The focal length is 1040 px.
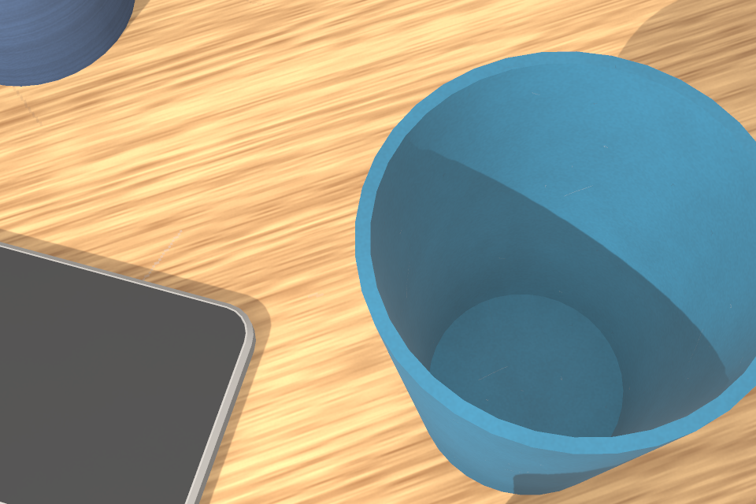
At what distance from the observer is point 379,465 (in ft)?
0.929

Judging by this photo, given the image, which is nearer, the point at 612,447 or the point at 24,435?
the point at 612,447

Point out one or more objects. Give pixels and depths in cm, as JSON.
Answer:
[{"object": "cup", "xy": [563, 264], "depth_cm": 28.1}]

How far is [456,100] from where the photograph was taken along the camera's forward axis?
21.6 cm

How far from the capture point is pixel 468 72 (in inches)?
8.49

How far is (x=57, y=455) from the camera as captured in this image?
0.279m

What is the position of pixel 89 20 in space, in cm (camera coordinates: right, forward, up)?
(-9.0, 32.6, 7.3)

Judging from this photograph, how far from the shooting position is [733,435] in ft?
0.931

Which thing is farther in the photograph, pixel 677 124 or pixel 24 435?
pixel 24 435

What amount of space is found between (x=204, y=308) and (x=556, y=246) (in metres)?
0.100

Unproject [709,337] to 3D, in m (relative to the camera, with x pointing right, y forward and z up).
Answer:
(0.073, 0.228, -0.019)

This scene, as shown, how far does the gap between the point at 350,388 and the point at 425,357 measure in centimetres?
2.6

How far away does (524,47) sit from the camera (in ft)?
1.109

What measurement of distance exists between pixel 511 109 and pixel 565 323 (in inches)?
3.47

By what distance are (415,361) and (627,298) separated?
101 millimetres

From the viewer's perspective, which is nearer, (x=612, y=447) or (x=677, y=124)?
(x=612, y=447)

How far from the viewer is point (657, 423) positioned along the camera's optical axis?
0.743 feet

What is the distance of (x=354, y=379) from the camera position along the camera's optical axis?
294 millimetres
